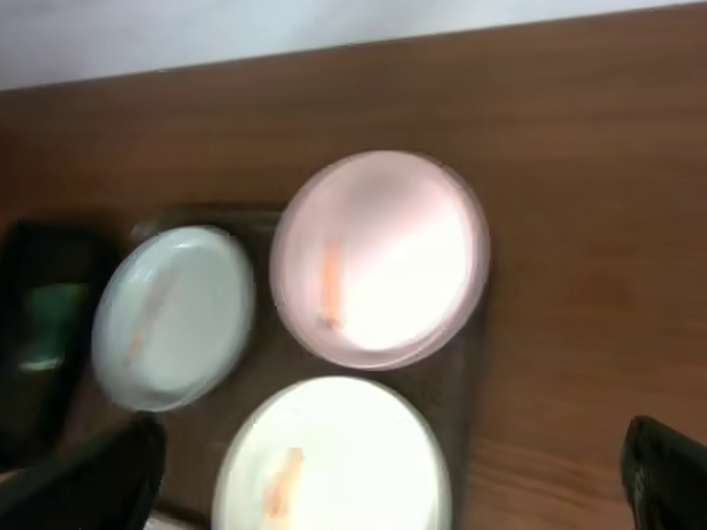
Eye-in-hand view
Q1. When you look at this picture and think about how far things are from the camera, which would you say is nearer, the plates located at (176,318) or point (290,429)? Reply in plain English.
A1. Weighing the plates located at (176,318) against point (290,429) for camera distance, the nearer is point (290,429).

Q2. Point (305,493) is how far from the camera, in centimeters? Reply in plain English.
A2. From the viewpoint of this photo, point (305,493) is 39.8 centimeters away.

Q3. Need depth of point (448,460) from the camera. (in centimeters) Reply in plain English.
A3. The depth of point (448,460) is 36.0 centimeters.

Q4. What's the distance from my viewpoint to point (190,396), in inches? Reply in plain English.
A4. Point (190,396) has a depth from the camera of 18.6 inches.

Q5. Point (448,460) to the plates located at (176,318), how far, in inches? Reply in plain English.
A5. Going straight from point (448,460) to the plates located at (176,318) covers 12.5 inches.

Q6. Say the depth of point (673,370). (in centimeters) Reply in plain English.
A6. Point (673,370) appears at a camera distance of 31.5 centimeters.

